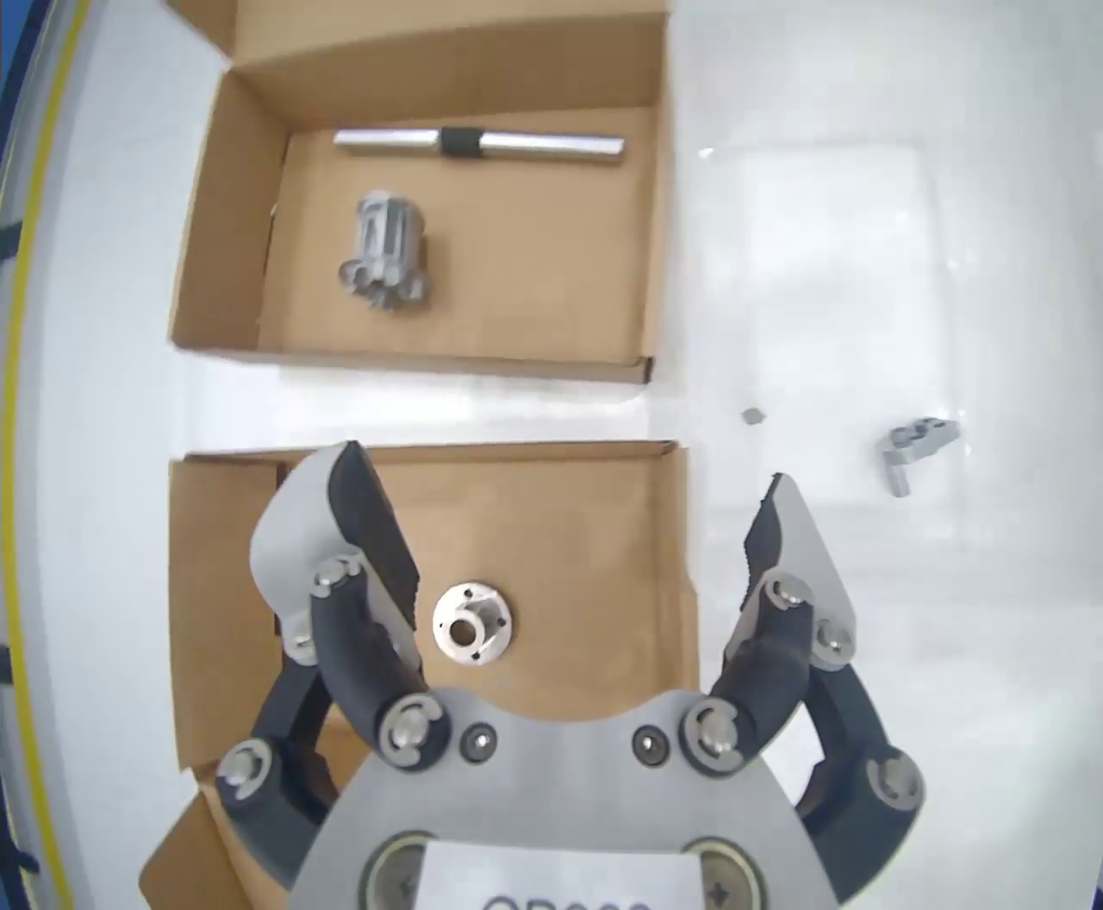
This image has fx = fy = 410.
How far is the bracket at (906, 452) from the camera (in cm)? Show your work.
Real span ≈ 4.5 cm
Endpoints: (885, 477), (937, 418)
Span in pixels = √((937 − 885)² + (477 − 418)²) = 79 px
Distance = focal length × real span / span in pixels = 410 × 4.5 / 79 = 23.4 cm
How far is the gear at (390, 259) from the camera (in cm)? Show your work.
Real span ≈ 7.6 cm
Endpoints: (376, 308), (409, 200)
Span in pixels = √((409 − 376)² + (308 − 200)²) = 113 px
Distance = focal length × real span / span in pixels = 410 × 7.6 / 113 = 27.6 cm
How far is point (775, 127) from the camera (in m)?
0.269
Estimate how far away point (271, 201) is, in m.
0.321
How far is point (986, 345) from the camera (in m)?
0.239
